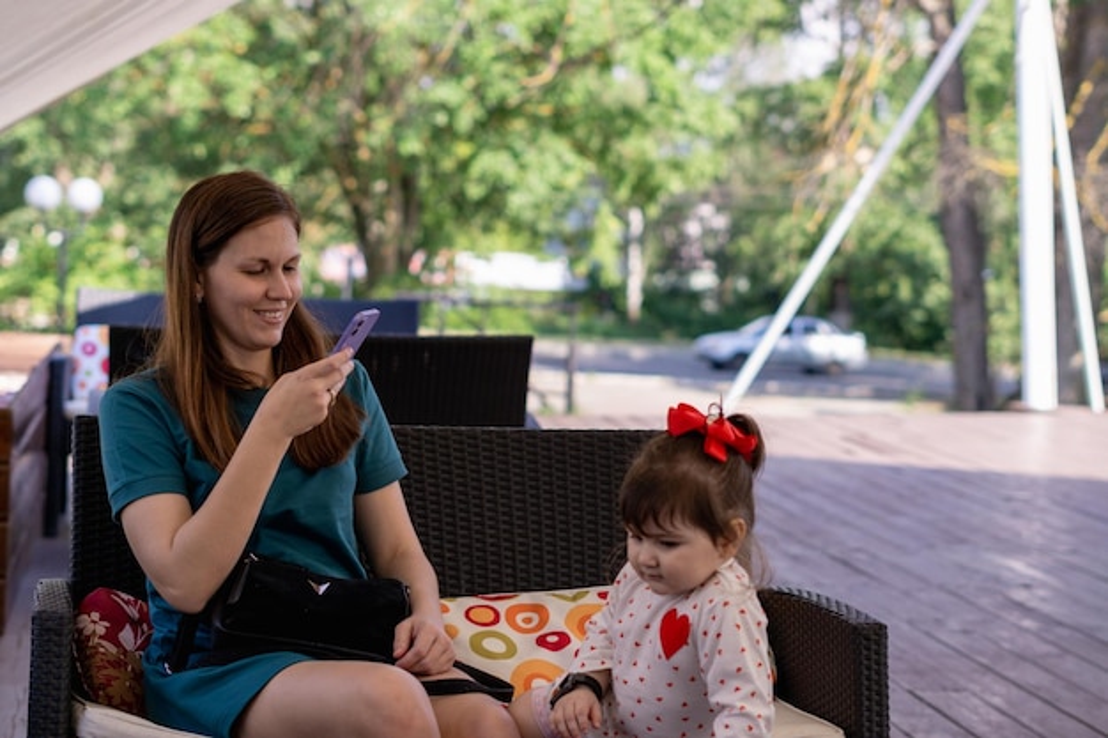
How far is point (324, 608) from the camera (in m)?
1.927
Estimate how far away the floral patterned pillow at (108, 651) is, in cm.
198.9
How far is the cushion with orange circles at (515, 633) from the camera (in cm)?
228.7
